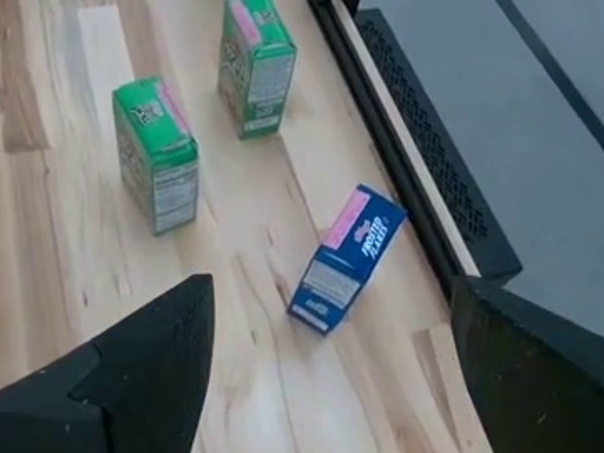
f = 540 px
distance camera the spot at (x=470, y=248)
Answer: ~870 mm
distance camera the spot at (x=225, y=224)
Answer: ~507 mm
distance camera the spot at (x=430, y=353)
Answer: ~486 mm
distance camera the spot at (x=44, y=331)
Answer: ~431 mm
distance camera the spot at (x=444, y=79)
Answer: ~1987 mm
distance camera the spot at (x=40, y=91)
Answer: ~537 mm
